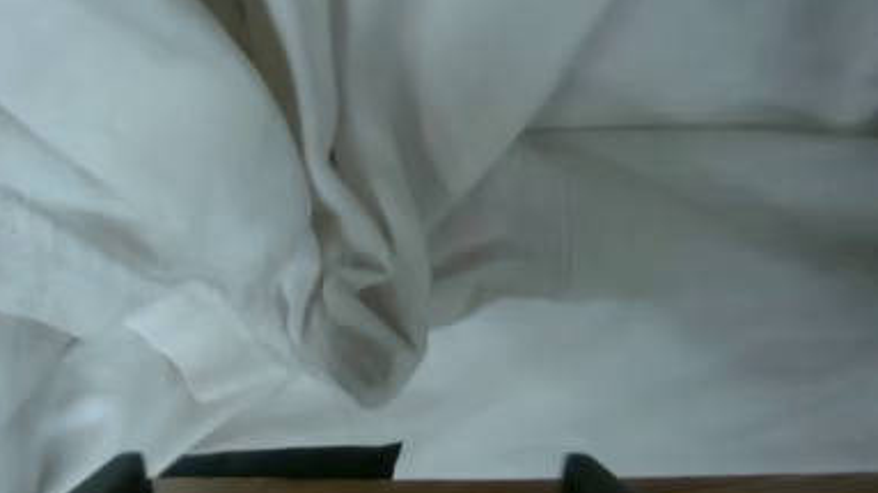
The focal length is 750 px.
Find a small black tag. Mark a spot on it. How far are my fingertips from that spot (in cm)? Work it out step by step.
Where the fingertips would meet: pixel (353, 490), depth ~ 9.5 cm
Small black tag: pixel (280, 466), depth ~ 21.6 cm
Ahead = object depth - fingertip depth = 21.6 - 9.5 = 12.1 cm
Right of the fingertips ~ -2.2 cm
Down from the fingertips ~ 3.6 cm
Distance = sqrt(ahead**2 + right**2 + down**2) = sqrt(12.1**2 + (-2.2)**2 + 3.6**2) = 12.8 cm
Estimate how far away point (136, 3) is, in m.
0.127
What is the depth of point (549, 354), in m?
0.205
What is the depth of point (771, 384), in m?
0.220
